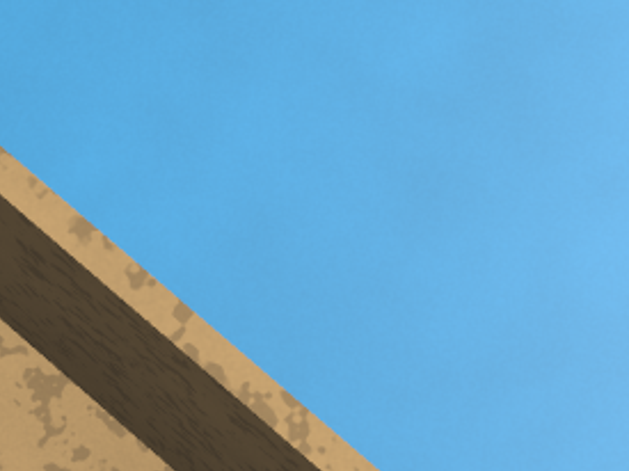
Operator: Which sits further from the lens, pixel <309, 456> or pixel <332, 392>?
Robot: Pixel <332, 392>
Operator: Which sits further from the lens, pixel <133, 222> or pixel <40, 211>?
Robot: Pixel <133, 222>
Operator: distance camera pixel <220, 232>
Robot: Around 20.8 in
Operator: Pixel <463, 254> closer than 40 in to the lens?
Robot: Yes
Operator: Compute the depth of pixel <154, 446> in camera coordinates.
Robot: Around 20.0 in
